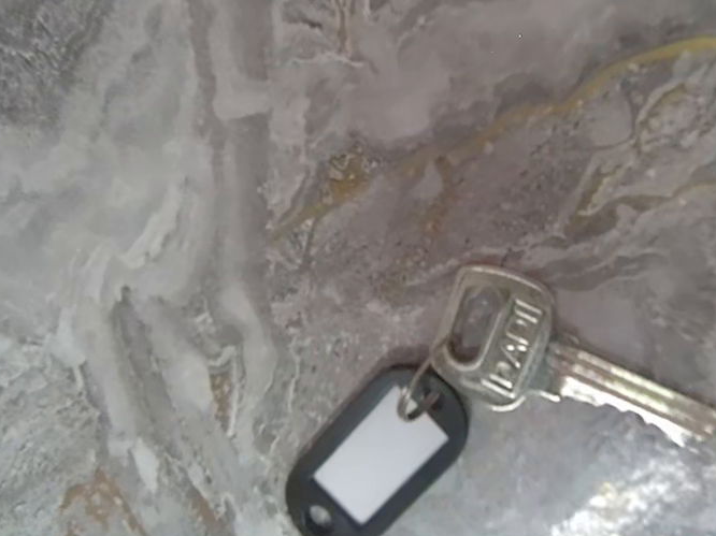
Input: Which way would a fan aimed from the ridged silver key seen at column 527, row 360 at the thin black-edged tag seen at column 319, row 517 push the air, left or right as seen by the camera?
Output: left
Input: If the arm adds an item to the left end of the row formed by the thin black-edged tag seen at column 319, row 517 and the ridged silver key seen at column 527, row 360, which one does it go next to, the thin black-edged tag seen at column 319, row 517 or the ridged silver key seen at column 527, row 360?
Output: the thin black-edged tag
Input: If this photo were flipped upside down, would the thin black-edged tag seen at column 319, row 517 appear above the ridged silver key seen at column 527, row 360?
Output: yes
